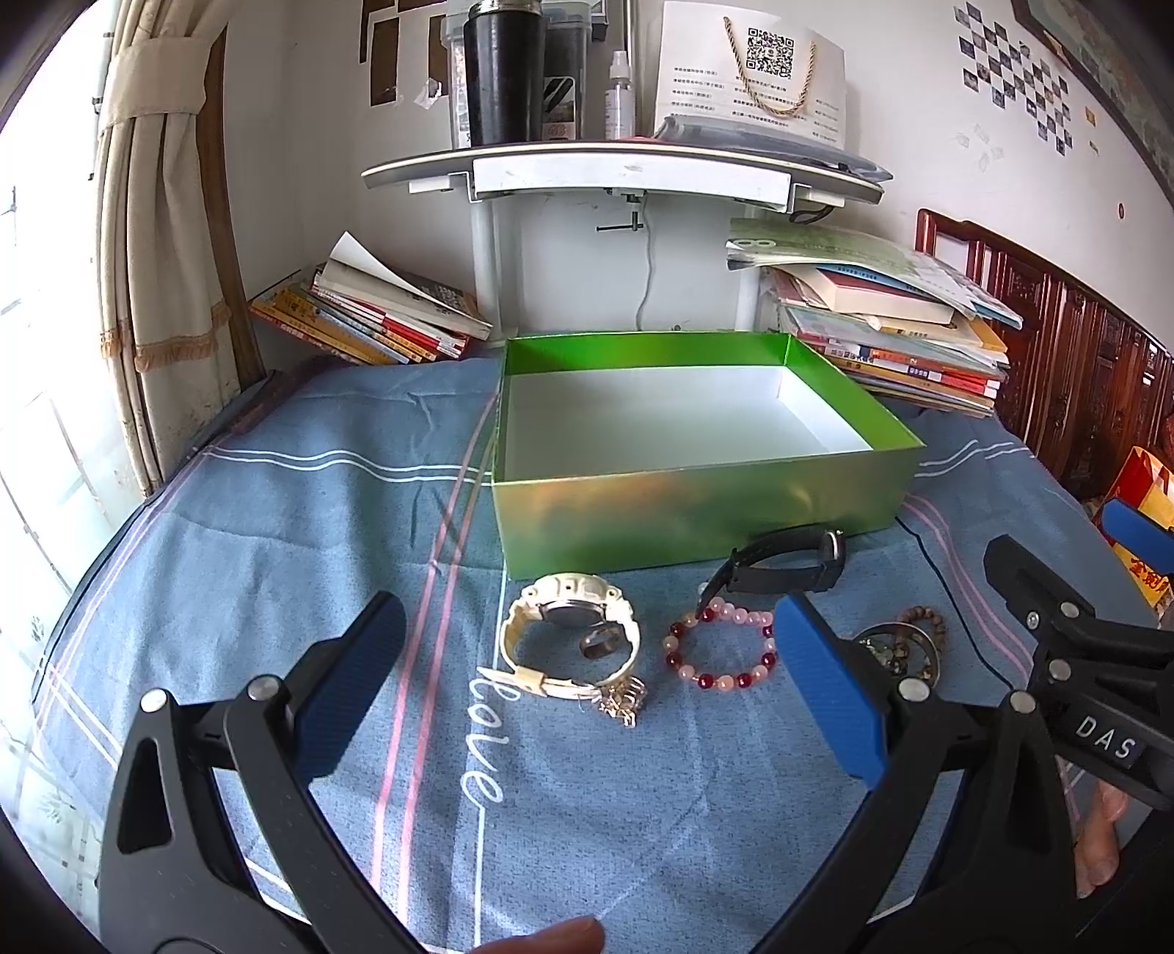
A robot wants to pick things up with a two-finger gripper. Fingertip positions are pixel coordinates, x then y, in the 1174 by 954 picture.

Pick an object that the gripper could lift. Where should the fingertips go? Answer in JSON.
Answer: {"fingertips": [[495, 627], [665, 683]]}

